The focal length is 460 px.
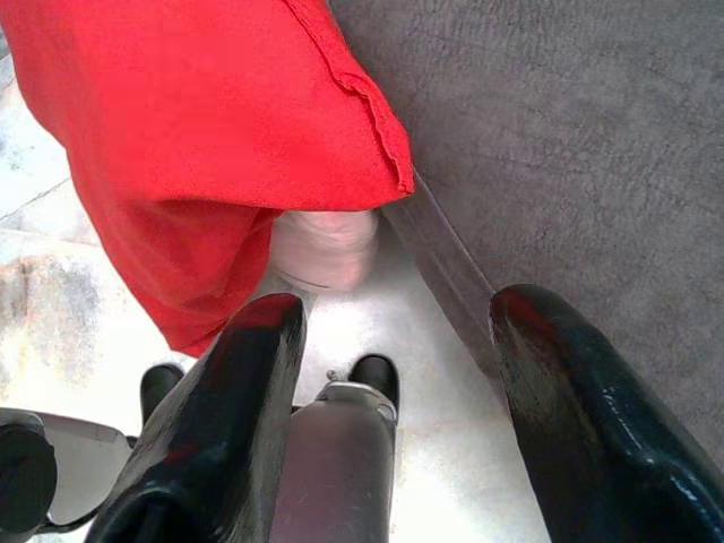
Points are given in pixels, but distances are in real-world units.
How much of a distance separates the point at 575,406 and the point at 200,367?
5.5 cm

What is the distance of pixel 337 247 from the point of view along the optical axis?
0.403m

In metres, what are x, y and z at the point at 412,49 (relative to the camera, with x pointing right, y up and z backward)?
(0.027, 0.115, -0.243)

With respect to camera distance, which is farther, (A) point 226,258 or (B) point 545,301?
(A) point 226,258

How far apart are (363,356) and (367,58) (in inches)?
18.45

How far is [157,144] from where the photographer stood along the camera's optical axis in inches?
8.38

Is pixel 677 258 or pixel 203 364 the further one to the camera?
pixel 677 258

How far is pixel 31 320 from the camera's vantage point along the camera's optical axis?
0.708 m

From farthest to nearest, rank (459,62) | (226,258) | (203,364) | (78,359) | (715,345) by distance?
1. (78,359)
2. (226,258)
3. (459,62)
4. (715,345)
5. (203,364)

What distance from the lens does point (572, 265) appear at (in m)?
0.219

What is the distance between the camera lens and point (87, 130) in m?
0.247

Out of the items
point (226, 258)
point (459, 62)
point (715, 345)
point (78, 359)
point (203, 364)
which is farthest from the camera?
point (78, 359)

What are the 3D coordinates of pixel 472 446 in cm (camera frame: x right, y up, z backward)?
(15.1, -24.7, -62.6)

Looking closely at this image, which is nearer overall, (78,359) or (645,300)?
(645,300)

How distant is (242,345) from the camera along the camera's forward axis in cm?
7.3

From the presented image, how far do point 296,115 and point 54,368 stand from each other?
69.9 cm

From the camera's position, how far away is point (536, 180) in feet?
0.732

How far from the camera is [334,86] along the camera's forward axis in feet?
0.677

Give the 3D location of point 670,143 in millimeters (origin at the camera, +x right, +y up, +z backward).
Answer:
(138, 55, -204)

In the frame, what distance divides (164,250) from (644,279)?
258mm

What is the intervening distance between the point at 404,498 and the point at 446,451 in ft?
0.281

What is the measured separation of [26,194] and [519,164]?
80.3 cm

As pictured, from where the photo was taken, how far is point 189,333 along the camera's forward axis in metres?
0.475
